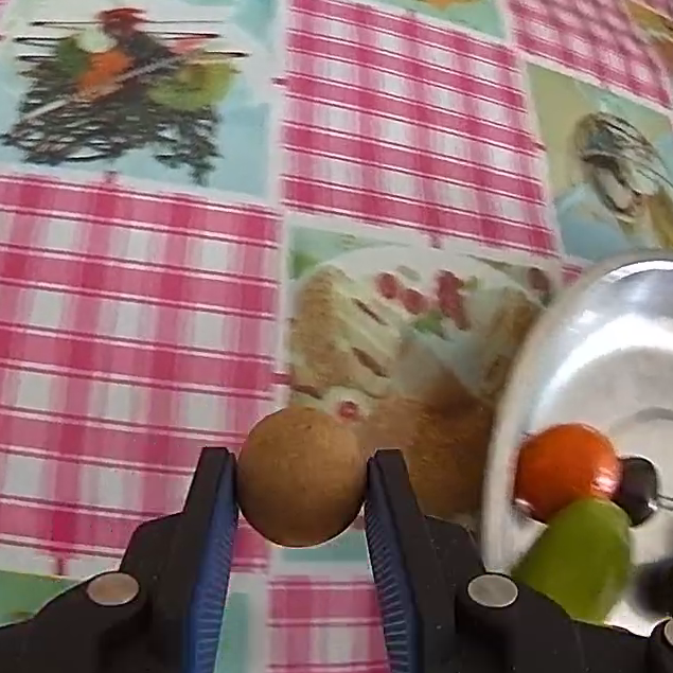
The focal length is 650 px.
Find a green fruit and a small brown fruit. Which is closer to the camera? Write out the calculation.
Green fruit: at (579, 560), depth ≈ 17.2 cm
Small brown fruit: at (302, 464), depth ≈ 12.1 cm
Compare the depths: 12.1 < 17.2
Closer to the camera: small brown fruit
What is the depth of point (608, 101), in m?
0.33
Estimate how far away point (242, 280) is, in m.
0.22
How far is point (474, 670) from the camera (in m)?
0.07
